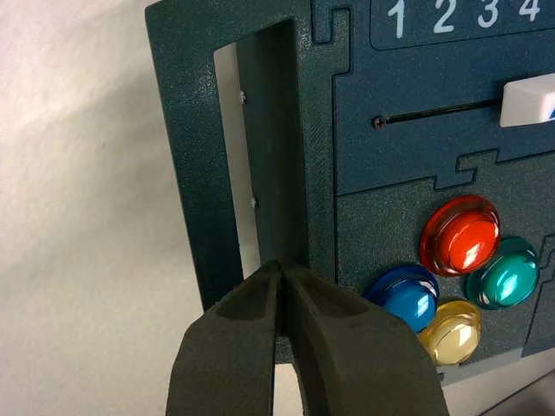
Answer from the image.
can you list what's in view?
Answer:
dark panel, four colored buttons, white slider, printed numbers, gripper fingers, pale surface
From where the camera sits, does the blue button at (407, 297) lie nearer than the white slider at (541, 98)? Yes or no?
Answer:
no
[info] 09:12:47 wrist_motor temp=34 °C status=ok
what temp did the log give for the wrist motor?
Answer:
the log shows the wrist motor at 34 °C.
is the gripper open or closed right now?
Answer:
it looks closed, with the fingers pressed together.
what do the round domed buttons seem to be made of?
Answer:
they look like shiny, translucent plastic.
